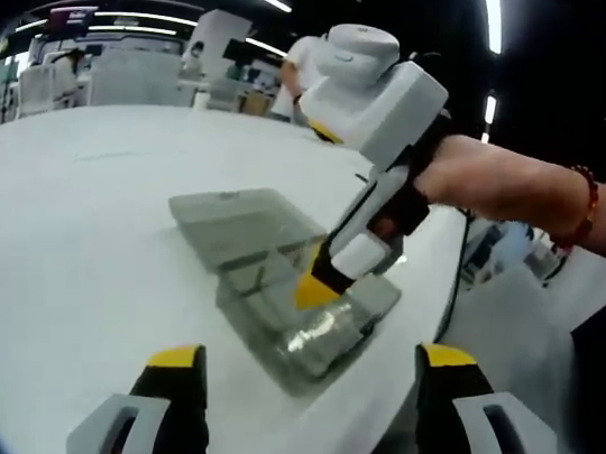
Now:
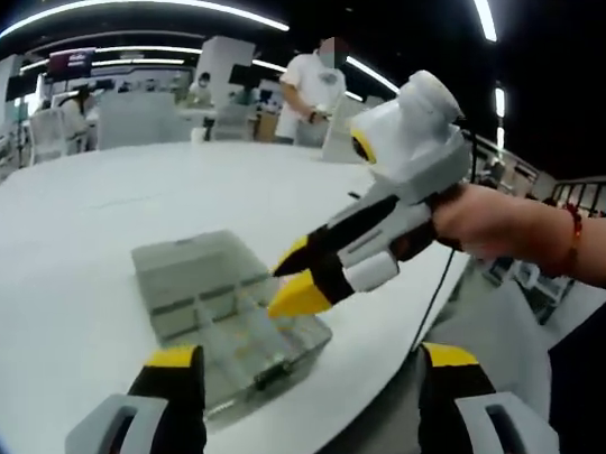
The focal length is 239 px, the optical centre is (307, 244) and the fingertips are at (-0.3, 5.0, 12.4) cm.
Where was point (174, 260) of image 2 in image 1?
[221, 214]
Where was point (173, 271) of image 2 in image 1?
[222, 226]
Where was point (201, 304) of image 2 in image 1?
[275, 259]
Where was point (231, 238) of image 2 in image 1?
[277, 197]
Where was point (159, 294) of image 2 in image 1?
[214, 249]
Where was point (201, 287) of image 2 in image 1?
[260, 245]
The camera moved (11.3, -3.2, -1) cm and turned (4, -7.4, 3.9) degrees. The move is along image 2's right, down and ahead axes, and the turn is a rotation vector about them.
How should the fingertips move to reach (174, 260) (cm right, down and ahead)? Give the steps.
Match in image 1: (221, 214)
Lens distortion: too large to triangulate
Depth ≈ 29.4 cm
Right of the camera ≈ -18.5 cm
Down from the camera ≈ 2.3 cm
Offset = (right, down, depth) - fingertips = (-18.5, 2.3, 29.4) - (-0.3, 5.0, 12.4) = (-18.2, -2.7, 17.0) cm
If I closed now, would that point be between the fingertips? no
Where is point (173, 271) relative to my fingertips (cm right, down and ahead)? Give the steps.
Match in image 1: (222, 226)
Lens distortion: too large to triangulate
Depth ≈ 27.4 cm
Right of the camera ≈ -17.5 cm
Down from the camera ≈ 3.6 cm
Offset = (right, down, depth) - fingertips = (-17.5, 3.6, 27.4) - (-0.3, 5.0, 12.4) = (-17.2, -1.4, 15.0) cm
If I closed now, would that point be between the fingertips? no
